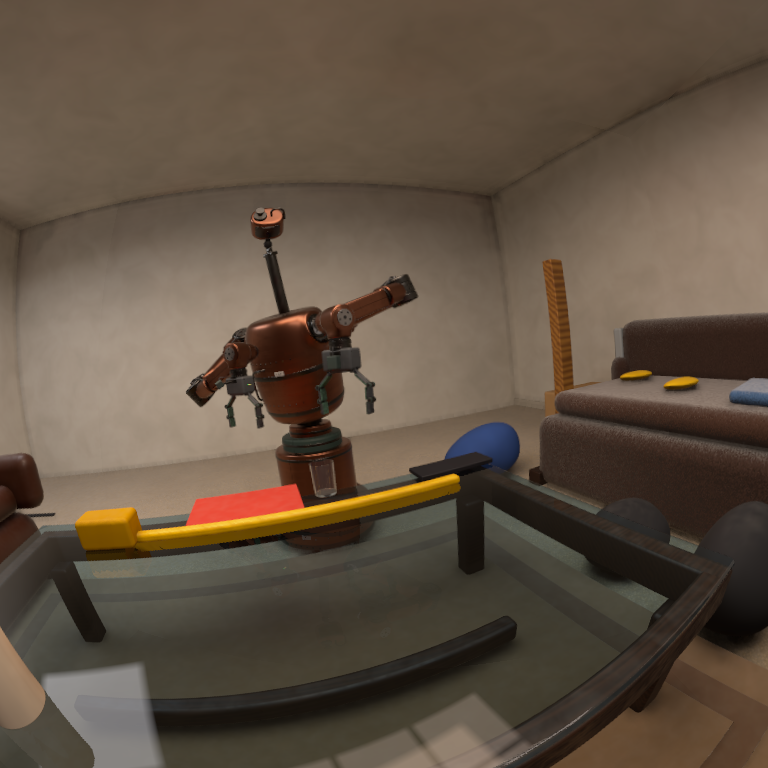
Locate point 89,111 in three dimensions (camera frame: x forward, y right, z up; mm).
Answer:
(1404, -2031, 1880)

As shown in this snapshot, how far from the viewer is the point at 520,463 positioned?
2.42 meters

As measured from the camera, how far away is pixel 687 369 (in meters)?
1.76

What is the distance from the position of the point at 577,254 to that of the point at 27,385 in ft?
19.76

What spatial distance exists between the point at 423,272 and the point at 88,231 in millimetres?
3847

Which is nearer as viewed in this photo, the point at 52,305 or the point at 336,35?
the point at 336,35

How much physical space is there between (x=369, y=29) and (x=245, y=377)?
2.11 meters

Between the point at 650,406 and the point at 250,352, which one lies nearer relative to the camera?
the point at 250,352

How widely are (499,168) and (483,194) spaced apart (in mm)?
786

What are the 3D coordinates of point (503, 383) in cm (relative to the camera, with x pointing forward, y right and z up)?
(450.0, 153.1, 0.6)

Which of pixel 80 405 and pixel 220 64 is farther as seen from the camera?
pixel 80 405

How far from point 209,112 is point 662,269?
3805 mm

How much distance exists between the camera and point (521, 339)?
169.64 inches

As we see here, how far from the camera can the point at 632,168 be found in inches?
91.20

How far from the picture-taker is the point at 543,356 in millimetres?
3977

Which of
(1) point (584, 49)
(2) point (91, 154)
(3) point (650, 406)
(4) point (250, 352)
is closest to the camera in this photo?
(4) point (250, 352)

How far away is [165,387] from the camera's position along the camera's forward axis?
3184 mm

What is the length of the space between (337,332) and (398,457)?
2.13 m

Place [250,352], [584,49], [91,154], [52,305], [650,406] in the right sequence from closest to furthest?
[250,352] → [650,406] → [584,49] → [91,154] → [52,305]

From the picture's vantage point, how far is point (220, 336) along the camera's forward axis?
131.91 inches

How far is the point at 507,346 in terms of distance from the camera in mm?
4493

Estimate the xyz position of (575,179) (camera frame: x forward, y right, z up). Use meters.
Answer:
(2.972, 1.966, 2.099)

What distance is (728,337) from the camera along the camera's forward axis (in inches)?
57.00
